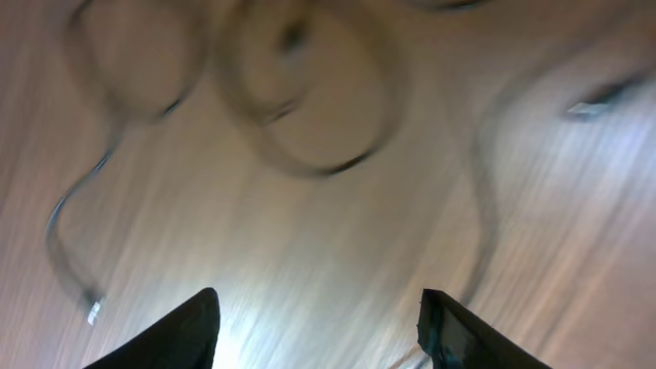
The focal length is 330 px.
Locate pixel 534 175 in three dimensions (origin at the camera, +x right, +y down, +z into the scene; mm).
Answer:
(178, -7, 279)

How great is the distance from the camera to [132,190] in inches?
11.93

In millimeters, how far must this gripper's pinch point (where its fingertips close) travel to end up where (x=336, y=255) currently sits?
209

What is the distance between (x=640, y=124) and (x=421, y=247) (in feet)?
0.66

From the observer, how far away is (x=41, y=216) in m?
0.31

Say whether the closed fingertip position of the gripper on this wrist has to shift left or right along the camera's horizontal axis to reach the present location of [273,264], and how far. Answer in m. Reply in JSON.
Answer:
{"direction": "left", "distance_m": 0.047}

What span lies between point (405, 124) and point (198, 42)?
18.7 centimetres

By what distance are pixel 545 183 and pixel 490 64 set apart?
112mm

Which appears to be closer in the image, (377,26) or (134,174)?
(377,26)

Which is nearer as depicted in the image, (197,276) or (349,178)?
(349,178)

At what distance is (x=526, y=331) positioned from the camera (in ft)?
0.99

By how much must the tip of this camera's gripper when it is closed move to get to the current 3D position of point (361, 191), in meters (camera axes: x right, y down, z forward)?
(0.032, -0.028, 0.195)

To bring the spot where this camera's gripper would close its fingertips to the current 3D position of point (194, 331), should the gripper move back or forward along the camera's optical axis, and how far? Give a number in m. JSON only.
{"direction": "back", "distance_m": 0.019}

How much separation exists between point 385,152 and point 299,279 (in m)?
0.14

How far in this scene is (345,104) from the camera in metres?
0.28

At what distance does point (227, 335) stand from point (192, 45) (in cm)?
26.9

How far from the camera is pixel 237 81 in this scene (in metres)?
0.28

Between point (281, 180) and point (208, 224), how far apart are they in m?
0.08

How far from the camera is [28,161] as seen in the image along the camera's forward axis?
30.5cm

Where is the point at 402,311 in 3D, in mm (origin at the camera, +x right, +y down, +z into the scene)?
(72, 118, 307)

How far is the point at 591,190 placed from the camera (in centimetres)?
27.8

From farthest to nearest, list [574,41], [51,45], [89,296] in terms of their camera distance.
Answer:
[89,296] → [51,45] → [574,41]

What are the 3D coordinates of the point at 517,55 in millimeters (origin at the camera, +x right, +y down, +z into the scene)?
(154, -102, 264)

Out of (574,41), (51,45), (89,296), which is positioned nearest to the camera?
(574,41)

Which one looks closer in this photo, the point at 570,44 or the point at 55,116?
the point at 570,44

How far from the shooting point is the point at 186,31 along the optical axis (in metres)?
0.28

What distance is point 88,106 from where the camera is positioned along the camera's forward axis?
0.960ft
